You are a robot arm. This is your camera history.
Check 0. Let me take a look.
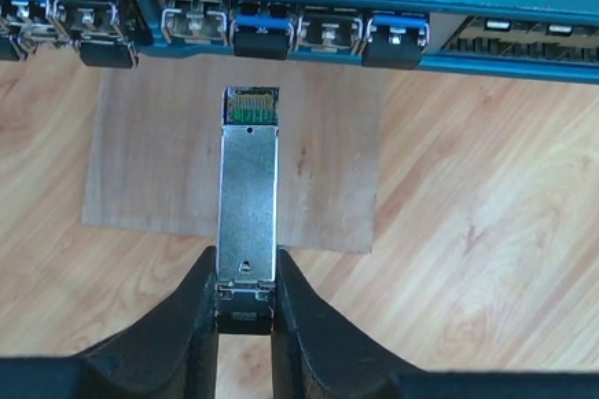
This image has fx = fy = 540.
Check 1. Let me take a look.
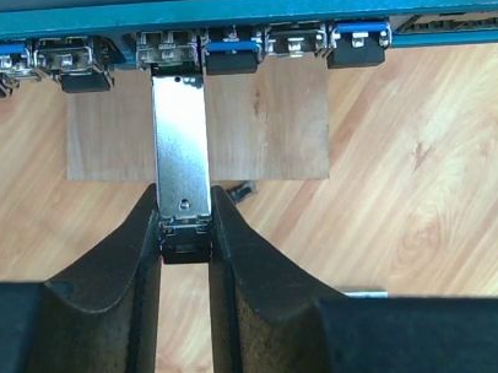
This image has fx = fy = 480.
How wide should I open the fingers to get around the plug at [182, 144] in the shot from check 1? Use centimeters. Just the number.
1.4
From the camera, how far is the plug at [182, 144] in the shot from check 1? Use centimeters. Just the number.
12.4
